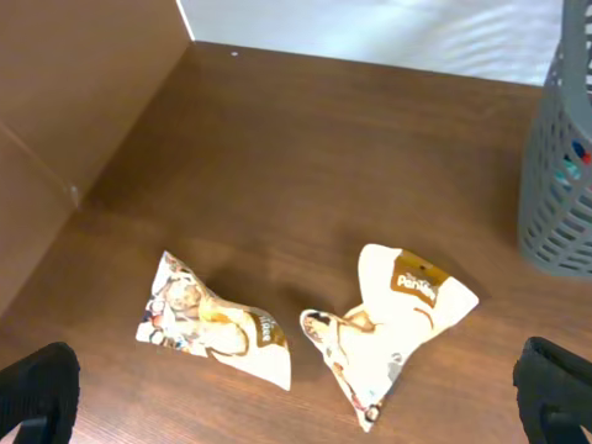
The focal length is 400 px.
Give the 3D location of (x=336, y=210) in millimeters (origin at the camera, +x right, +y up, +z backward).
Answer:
(60, 17, -597)

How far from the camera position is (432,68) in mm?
707

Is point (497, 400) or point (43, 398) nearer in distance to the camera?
point (43, 398)

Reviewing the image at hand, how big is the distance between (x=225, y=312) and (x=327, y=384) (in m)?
0.150

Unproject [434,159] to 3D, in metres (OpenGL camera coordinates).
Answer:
(0.217, 0.097, -0.614)

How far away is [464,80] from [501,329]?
436 millimetres

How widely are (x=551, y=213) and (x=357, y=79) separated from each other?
44.2 cm

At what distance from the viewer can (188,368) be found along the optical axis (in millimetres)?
514

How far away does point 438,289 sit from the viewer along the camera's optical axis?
18.78 inches

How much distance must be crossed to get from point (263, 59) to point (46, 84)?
14.93 inches

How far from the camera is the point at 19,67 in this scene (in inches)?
21.33

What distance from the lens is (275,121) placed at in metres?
0.706

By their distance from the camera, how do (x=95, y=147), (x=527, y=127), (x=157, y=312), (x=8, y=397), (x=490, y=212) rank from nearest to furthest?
(x=8, y=397) < (x=157, y=312) < (x=490, y=212) < (x=527, y=127) < (x=95, y=147)

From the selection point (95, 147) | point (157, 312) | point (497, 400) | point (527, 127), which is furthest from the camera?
point (95, 147)

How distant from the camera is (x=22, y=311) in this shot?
593mm

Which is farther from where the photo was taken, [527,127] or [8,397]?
[527,127]

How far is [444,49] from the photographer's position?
0.669 metres

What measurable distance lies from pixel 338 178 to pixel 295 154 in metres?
0.087

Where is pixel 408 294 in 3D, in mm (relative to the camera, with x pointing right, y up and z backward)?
(134, -85, -468)

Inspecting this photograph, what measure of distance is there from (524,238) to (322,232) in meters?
0.266

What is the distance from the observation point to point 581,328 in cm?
46.3

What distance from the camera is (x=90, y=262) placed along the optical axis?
617mm

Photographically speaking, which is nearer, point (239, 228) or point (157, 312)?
point (157, 312)
